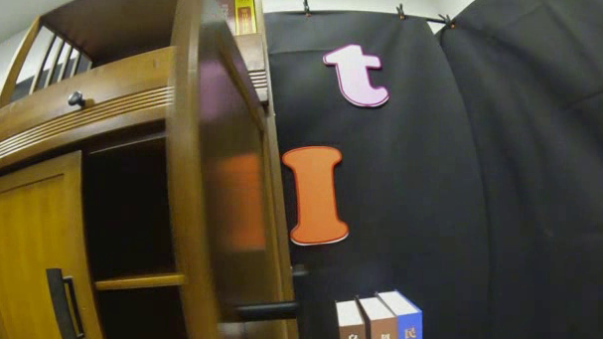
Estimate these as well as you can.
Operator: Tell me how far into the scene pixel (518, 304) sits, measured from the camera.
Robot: 701 mm
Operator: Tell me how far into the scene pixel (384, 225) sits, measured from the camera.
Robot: 889 mm
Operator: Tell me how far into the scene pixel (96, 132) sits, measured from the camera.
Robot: 391 mm
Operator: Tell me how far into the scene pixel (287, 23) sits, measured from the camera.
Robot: 1150 mm
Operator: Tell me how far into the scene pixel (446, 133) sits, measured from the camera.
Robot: 975 mm
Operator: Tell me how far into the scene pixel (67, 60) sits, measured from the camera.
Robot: 743 mm
